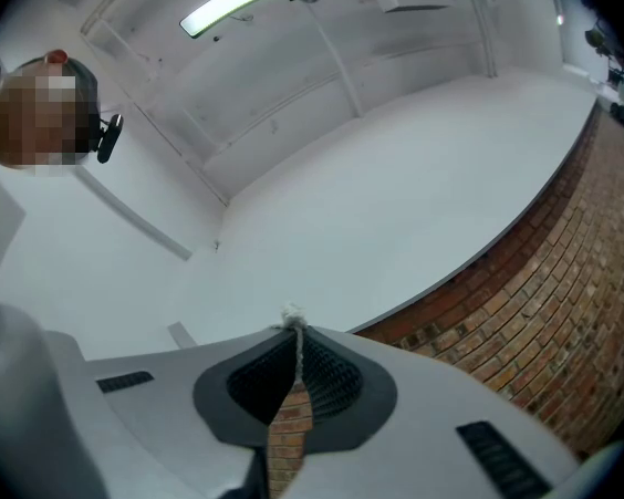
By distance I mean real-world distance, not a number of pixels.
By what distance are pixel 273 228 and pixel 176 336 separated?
31.98 inches

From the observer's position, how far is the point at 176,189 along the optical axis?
1.088m

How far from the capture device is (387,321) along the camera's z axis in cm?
60.1

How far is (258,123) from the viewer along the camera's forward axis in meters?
1.335

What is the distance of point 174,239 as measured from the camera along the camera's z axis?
89.1 centimetres

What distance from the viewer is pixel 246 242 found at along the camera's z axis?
1.071 meters

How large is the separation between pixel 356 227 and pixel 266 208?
75.1cm

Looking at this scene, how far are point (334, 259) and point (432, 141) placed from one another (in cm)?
97.0

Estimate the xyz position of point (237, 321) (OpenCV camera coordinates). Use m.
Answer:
(-0.365, 0.357, 0.744)

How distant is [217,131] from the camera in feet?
4.522

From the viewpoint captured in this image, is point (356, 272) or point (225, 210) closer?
point (356, 272)

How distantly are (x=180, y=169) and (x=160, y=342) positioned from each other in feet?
4.771

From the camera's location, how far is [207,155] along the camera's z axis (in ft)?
4.933

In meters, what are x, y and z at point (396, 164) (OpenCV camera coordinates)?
(0.479, -0.476, 0.833)

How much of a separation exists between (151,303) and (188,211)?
2.607 feet

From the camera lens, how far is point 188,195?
1.212 meters

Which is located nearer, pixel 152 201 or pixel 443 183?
pixel 443 183

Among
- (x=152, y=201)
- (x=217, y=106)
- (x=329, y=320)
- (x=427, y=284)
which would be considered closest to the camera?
(x=427, y=284)

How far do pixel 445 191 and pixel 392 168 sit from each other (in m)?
0.327

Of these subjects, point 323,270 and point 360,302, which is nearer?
point 360,302

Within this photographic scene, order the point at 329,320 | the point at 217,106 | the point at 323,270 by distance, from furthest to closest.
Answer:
the point at 217,106
the point at 323,270
the point at 329,320

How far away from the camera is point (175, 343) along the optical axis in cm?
63.6

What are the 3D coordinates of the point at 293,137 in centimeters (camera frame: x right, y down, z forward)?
(-17.4, -113.4, 150.5)
